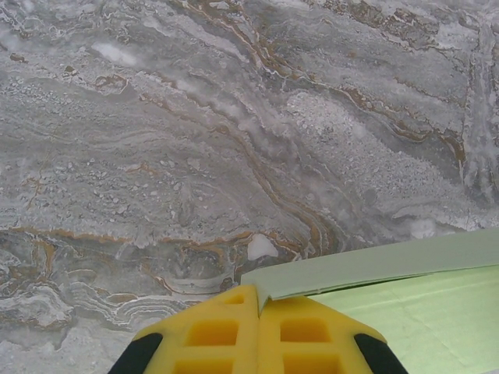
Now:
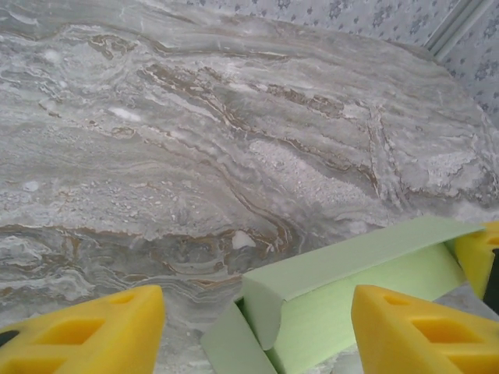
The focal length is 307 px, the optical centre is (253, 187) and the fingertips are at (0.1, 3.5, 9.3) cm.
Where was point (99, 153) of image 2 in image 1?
[79, 119]
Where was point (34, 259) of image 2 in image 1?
[1, 273]
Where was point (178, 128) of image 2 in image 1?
[188, 75]
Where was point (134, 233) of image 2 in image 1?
[122, 237]
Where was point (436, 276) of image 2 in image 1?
out of view
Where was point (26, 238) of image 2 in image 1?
out of view
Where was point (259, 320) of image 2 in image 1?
out of view
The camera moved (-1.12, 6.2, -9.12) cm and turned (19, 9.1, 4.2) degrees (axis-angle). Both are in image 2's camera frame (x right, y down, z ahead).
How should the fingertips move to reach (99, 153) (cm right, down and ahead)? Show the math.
Same point in image 1: (79, 119)
Lens distortion: small
Corrected for the turn = (79, 119) rotated by (-19, -9.1, -4.2) degrees = (9, 237)
Parallax in x = 9 - 99 = -90 px
Pixels from centre = 9 - 253 = -244 px
Depth = (focal length × move right - pixels from centre × move ahead) / parallax = (307 × (-1.12) - (-244) × (-9.12)) / (-90) = (-343.84 - 2225.28) / (-90) = -2569.12 / (-90) = 28.5 cm
Right of the camera ≈ -14.4 cm
Down from the camera ≈ -3.2 cm
From the fingertips = (right, down, depth) - fingertips = (-14.4, -3.2, 28.5) - (0.1, 3.5, 9.3) = (-14.5, -6.7, 19.2) cm
Is that point where the fingertips would close? no
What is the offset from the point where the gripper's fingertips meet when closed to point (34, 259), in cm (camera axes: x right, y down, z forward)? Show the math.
Same point in image 1: (1, 273)
Lens distortion: small
Corrected for the turn = (1, 273) rotated by (-19, -9.1, -4.2) degrees = (-148, 461)
Parallax in y = 461 - 259 = 202 px
Pixels from centre = 461 - 187 = 274 px
Depth = (focal length × move down - pixels from centre × move ahead) / parallax = (307 × 6.2 - 274 × (-9.12)) / 202 = (1903.4 - (-2498.88)) / 202 = 4402.28 / 202 = 21.8 cm
Right of the camera ≈ -15.8 cm
Down from the camera ≈ 5.2 cm
From the fingertips = (right, down, depth) - fingertips = (-15.8, 5.2, 21.8) - (0.1, 3.5, 9.3) = (-15.9, 1.7, 12.5) cm
Is that point where the fingertips would close? no
